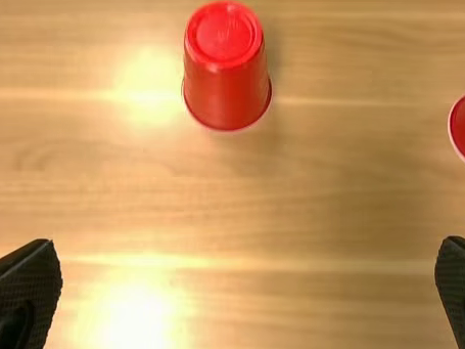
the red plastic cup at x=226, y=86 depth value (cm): 33.0
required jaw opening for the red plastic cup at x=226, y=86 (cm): 6.9
